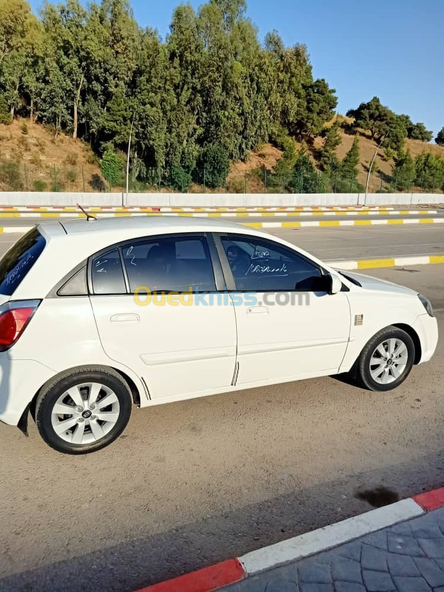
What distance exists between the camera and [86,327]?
121 inches

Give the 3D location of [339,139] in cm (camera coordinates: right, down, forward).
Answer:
(1747, -2328, 6838)

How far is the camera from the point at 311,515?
2.70 m

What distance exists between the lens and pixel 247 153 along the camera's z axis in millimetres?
56594

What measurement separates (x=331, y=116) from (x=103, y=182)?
42.3m

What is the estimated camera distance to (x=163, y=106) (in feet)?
159

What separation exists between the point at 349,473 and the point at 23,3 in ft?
212

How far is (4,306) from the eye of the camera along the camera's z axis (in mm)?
3018

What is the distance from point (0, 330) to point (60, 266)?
0.57 metres

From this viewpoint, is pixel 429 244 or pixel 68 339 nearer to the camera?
pixel 68 339

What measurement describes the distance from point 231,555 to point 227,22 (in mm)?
69520

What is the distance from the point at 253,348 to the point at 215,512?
1.26 meters

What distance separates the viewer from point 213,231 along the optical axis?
3.60 metres

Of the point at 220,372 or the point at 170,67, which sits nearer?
the point at 220,372

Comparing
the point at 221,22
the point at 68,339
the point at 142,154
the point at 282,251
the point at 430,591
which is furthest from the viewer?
the point at 221,22

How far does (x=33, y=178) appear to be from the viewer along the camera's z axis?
4153cm

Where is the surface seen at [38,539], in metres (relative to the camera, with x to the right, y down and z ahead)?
(-0.99, 1.32, 2.48)

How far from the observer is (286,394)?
4.25 metres

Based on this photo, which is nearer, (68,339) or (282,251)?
(68,339)

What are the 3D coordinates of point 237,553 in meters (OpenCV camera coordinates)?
(0.08, 1.34, 2.40)

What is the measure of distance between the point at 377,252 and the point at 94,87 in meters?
45.7

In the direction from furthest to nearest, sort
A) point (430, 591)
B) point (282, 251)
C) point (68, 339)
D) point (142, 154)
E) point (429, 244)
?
point (142, 154) → point (429, 244) → point (282, 251) → point (68, 339) → point (430, 591)

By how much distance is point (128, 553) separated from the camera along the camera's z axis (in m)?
2.41
